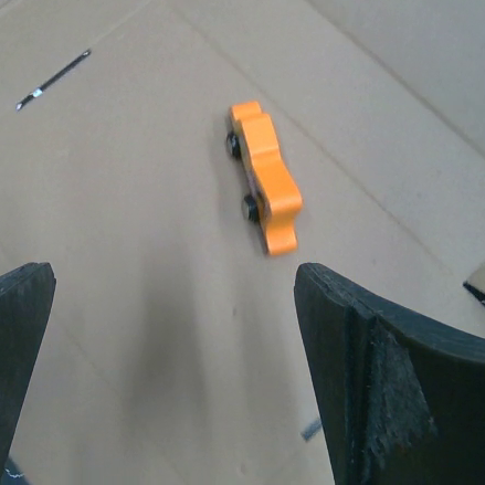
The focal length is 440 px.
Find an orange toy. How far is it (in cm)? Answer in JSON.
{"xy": [274, 202], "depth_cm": 21.2}
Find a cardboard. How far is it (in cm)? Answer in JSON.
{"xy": [171, 379], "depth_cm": 23.3}
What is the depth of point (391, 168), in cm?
25.3
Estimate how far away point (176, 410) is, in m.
0.229
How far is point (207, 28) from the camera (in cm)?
27.9
